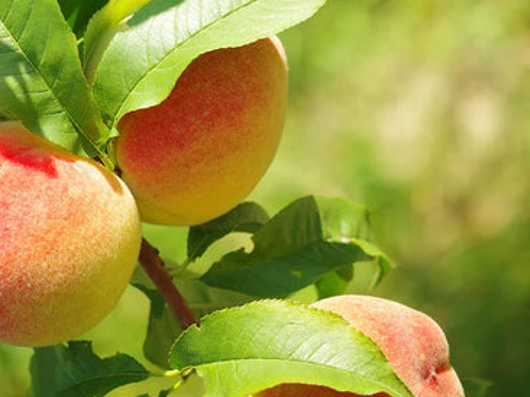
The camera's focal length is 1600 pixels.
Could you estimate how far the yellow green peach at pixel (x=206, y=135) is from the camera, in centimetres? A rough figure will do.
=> 48 centimetres
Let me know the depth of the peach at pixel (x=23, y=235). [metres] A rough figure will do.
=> 0.45 metres
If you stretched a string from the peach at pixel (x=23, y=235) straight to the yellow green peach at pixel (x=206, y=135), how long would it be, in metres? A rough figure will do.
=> 0.06 metres
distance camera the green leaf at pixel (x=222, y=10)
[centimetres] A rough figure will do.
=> 46 centimetres
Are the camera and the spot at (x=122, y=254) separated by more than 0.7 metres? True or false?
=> False
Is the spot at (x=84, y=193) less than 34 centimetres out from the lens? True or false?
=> False
